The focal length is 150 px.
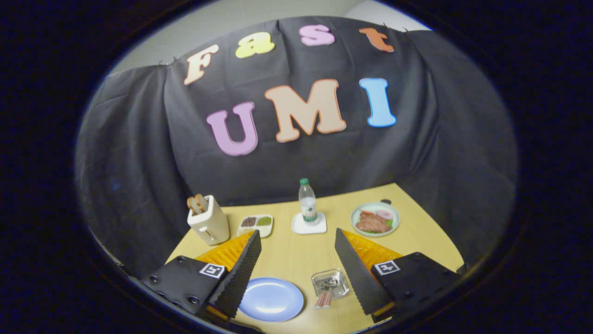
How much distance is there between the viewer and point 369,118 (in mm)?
637

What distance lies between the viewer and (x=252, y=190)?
2.717 ft

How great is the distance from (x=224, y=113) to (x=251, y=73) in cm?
26.8

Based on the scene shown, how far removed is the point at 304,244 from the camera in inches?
19.33

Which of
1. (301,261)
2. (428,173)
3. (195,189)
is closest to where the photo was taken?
(301,261)

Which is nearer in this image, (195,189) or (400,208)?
(400,208)

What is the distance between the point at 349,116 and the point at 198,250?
986mm

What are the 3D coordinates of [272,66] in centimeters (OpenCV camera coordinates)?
(-13.1, -58.1, 54.1)

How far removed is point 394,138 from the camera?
66.0 centimetres

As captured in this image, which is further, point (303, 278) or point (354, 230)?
point (354, 230)

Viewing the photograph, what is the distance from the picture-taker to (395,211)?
503mm

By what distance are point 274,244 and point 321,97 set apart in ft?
2.421

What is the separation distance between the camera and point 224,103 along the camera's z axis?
627 millimetres

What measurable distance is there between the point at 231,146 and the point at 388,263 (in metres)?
0.806

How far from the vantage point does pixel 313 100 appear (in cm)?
61.6

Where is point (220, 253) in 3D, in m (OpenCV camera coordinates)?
(-0.060, 0.069, 0.088)

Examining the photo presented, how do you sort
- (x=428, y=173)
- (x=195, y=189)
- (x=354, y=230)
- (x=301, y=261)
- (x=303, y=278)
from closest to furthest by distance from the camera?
(x=303, y=278), (x=301, y=261), (x=354, y=230), (x=428, y=173), (x=195, y=189)

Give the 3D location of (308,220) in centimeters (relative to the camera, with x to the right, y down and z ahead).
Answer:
(3.1, 20.6, 55.6)

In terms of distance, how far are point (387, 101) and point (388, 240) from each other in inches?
27.98

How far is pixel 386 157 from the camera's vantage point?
70.2cm

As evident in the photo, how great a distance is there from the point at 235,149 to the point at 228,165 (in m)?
0.113

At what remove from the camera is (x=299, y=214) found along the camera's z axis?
65.6cm
